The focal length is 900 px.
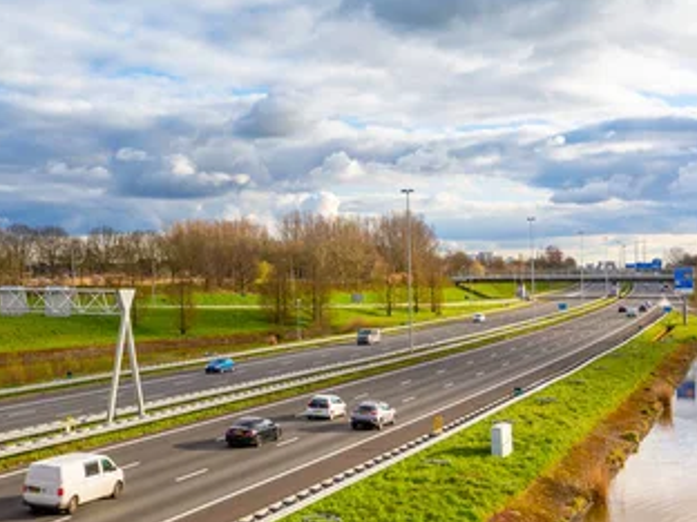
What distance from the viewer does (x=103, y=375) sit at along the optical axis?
6397cm

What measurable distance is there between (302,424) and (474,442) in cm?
914

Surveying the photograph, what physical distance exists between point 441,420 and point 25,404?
24105 millimetres

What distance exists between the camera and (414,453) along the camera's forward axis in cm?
3502

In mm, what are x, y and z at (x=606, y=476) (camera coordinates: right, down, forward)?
(10382, 8789, 38180)

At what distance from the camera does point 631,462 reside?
42.3m

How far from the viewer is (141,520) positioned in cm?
2521

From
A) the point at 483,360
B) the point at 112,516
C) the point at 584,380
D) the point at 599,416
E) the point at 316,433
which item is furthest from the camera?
the point at 483,360

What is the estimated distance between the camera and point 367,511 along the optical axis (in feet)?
87.1

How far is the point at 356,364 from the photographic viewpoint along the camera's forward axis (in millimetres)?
68638

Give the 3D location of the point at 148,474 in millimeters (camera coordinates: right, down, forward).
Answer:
(-7152, 7650, 31534)

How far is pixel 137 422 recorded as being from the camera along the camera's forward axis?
40171 millimetres

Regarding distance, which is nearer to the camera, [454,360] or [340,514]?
[340,514]

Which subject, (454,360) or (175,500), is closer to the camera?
(175,500)

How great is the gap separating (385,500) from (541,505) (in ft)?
21.9

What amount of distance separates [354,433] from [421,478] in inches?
392

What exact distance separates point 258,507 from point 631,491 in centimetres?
1674

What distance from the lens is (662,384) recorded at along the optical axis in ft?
214

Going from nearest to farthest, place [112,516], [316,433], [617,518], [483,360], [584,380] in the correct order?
[112,516] → [617,518] → [316,433] → [584,380] → [483,360]

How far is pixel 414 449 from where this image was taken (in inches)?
1414

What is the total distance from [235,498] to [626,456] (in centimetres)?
2228

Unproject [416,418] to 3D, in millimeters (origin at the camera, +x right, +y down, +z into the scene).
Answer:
(3334, 7938, 45938)

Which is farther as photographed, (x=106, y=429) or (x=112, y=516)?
(x=106, y=429)
